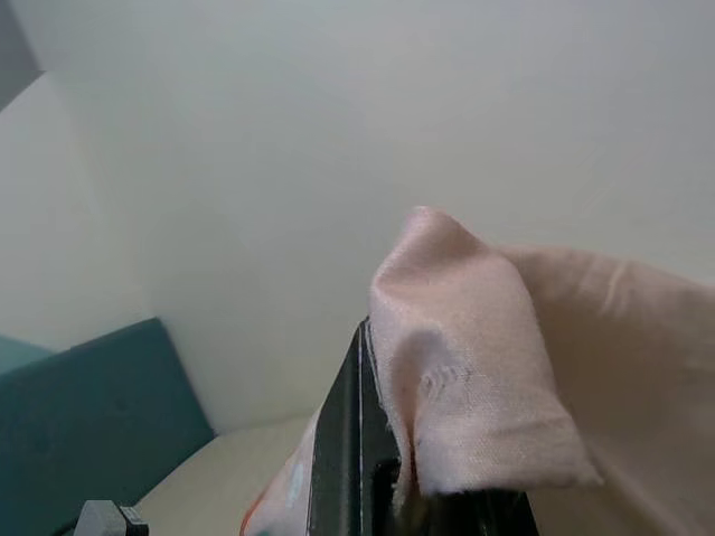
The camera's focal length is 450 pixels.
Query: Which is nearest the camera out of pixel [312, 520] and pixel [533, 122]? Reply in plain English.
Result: The nearer one is pixel [312, 520].
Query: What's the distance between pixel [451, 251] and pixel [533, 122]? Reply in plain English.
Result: Best guess: 848 mm.
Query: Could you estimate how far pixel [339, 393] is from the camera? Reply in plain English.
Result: I'd say 77 mm.
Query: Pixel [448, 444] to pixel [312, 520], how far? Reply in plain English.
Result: Roughly 22 mm.
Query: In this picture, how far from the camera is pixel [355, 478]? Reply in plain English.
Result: Maybe 65 mm.
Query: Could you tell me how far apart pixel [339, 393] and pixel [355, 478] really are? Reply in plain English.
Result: The distance is about 15 mm.
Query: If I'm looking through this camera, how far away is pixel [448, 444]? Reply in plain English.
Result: I'd say 61 mm.
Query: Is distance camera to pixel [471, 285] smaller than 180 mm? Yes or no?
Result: Yes.
